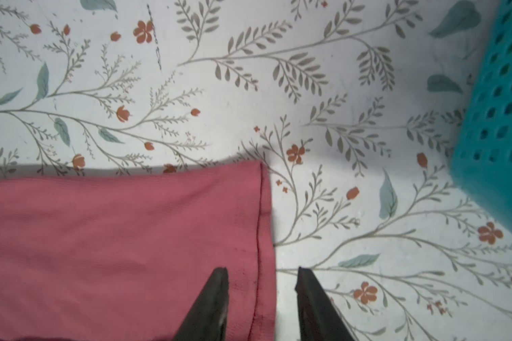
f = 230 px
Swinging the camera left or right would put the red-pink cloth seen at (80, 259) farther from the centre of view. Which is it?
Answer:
Right
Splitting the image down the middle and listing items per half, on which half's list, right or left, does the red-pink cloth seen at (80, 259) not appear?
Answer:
Right
